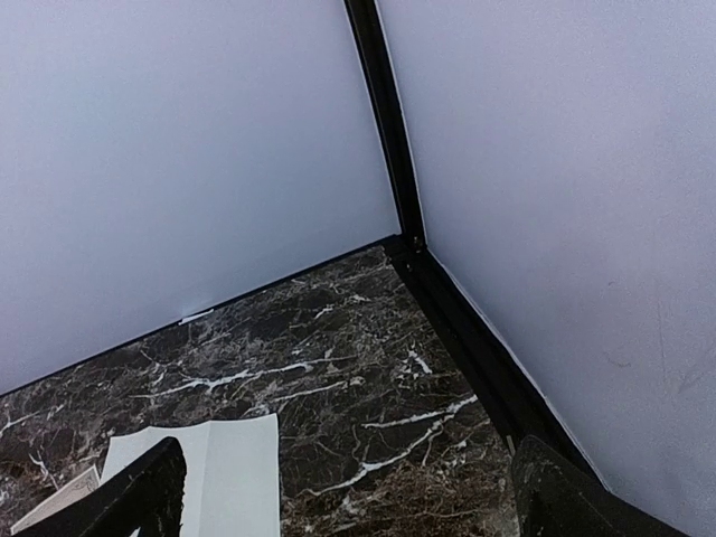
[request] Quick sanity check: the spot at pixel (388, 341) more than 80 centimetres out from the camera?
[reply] No.
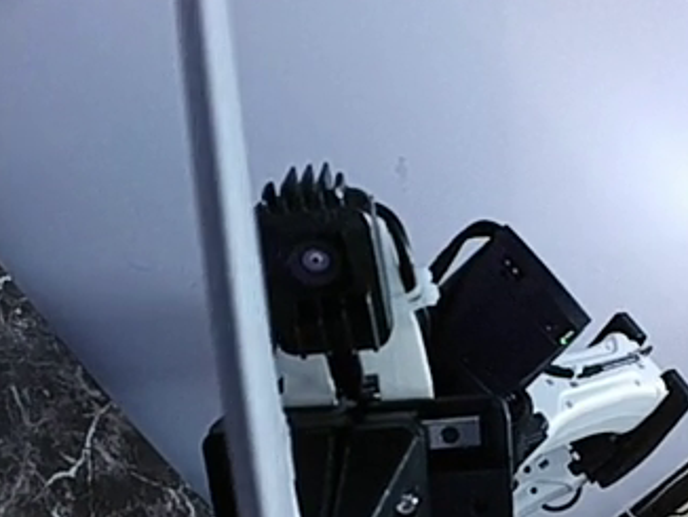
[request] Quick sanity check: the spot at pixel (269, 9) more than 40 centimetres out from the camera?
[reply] Yes.
